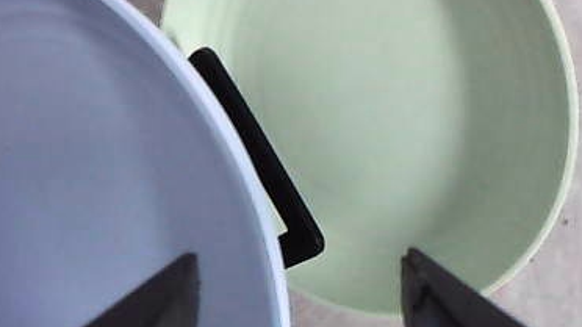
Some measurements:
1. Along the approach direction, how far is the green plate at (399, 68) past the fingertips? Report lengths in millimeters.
196 mm along the approach axis.
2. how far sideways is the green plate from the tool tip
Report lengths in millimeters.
From here, 42 mm right.
